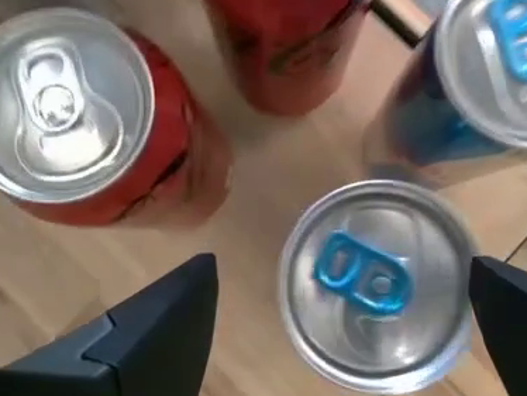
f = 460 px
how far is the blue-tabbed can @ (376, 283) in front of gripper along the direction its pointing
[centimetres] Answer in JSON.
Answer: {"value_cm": 0.5}
